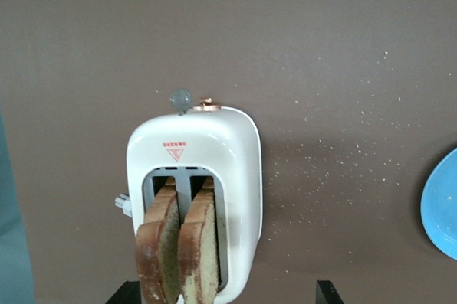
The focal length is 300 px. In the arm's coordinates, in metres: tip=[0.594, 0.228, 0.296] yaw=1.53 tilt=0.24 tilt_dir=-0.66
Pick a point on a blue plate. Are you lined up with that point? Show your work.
Blue plate: at (455, 202)
Spot straight below the gripper: (269, 159)
Gap right in the image ≈ 0.272 m
Gap up in the image ≈ -0.058 m
Image right, in the arm's axes = (cos(yaw), sin(yaw)) = (cos(1.53), sin(1.53)) = (0.041, 0.999)
Image up, in the arm's axes = (-sin(yaw), cos(yaw)) = (-0.999, 0.041)
Move = gap right · image right + gap up · image up = 0.272 · (0.041, 0.999) + (-0.058) · (-0.999, 0.041) = (0.069, 0.269) m
Goal = tip + move = (0.594, 0.228) + (0.069, 0.269) = (0.663, 0.497) m
Length of the move = √(0.069² + 0.269²) = 0.278 m
Lined up (within 0.02 m)? 0.278 ≥ 0.02, so no
